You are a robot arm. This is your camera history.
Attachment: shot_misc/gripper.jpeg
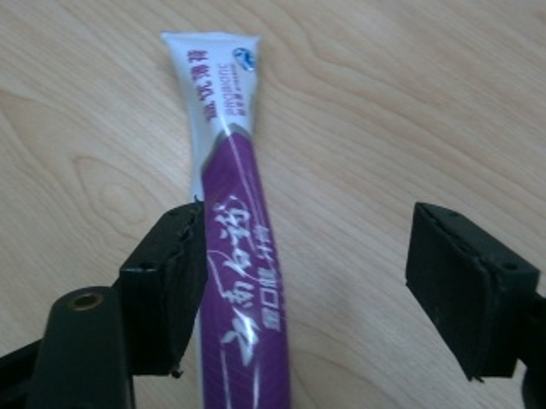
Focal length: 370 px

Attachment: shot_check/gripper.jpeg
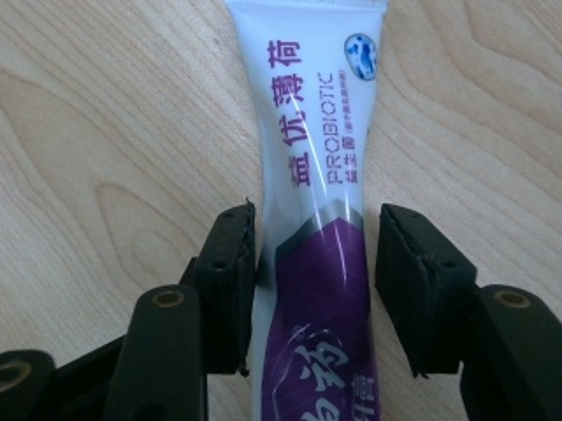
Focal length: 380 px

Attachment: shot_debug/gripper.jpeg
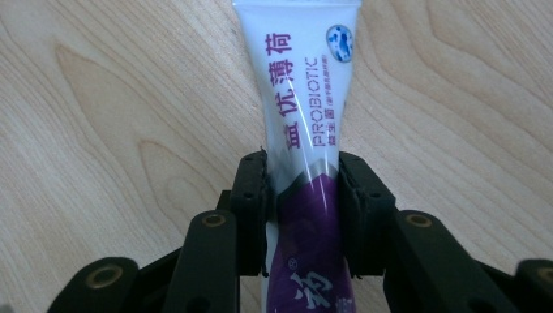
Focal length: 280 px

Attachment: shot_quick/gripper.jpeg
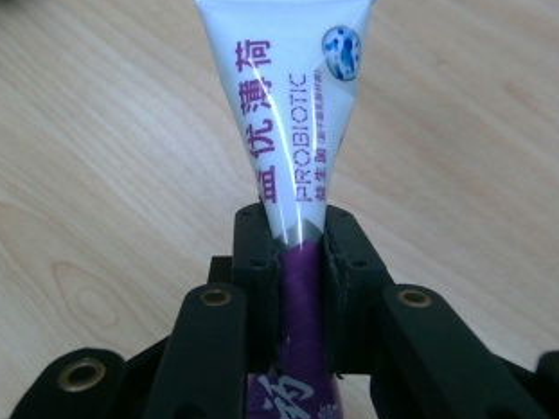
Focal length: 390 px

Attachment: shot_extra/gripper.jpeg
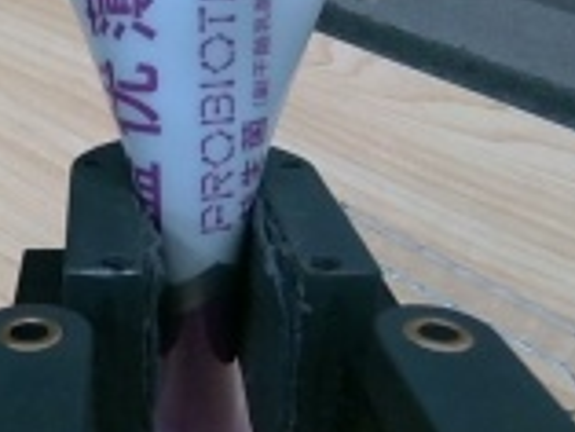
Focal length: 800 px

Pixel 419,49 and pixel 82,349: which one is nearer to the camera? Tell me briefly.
Pixel 82,349, it seems.

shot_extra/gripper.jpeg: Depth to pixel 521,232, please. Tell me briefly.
It's roughly 30.9 centimetres from the lens.

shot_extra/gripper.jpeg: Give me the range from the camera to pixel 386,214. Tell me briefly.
I'd say 30.6 centimetres.

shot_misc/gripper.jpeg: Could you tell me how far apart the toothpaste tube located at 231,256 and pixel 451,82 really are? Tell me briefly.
Somewhere around 14.5 centimetres.

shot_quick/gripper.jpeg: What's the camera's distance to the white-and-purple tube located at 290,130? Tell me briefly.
8.4 centimetres, roughly.

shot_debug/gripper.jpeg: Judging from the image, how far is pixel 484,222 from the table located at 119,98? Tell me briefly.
My estimate is 15.7 centimetres.

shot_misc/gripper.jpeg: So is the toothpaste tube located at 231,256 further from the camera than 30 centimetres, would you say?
No.

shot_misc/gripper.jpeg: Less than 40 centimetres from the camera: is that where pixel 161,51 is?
Yes.

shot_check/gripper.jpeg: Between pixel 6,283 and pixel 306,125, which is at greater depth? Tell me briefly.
That would be pixel 6,283.

